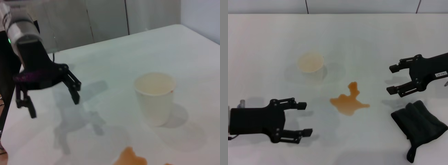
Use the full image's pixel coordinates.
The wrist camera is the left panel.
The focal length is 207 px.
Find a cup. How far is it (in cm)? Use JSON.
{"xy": [154, 97], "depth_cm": 35.5}
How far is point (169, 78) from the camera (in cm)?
38.2
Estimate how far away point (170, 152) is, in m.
0.350
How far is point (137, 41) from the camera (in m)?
0.738
